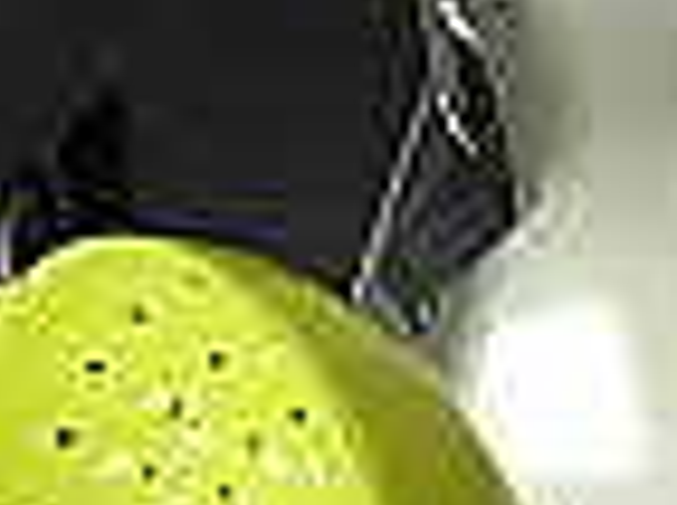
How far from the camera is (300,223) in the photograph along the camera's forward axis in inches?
19.14

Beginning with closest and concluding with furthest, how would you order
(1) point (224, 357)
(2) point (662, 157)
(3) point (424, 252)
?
1. (1) point (224, 357)
2. (3) point (424, 252)
3. (2) point (662, 157)

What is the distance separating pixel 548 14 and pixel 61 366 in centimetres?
65.4

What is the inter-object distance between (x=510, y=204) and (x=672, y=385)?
0.282 meters

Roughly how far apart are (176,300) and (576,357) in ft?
2.037

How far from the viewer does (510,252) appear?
75.2cm

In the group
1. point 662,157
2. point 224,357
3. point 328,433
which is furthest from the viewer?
point 662,157

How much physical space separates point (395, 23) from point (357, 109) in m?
0.050

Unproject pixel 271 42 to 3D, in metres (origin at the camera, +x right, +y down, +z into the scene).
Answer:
(-0.039, -0.120, 0.507)

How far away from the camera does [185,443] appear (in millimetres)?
178

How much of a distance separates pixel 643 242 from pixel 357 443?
63.1 cm

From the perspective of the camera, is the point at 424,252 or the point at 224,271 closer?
the point at 224,271

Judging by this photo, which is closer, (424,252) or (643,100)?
(424,252)

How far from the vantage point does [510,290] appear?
0.751 metres

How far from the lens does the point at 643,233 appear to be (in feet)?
2.354

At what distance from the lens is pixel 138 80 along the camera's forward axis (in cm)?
53.7

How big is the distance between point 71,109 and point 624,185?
1.451 feet

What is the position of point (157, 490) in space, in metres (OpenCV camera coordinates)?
(-0.039, 0.051, 0.181)

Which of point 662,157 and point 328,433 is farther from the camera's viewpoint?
point 662,157

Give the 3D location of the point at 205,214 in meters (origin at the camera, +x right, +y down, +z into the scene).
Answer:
(-0.079, -0.022, 0.509)

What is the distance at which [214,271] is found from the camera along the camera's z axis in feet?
0.542

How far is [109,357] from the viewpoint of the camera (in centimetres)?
17.3

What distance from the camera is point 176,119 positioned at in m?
0.524
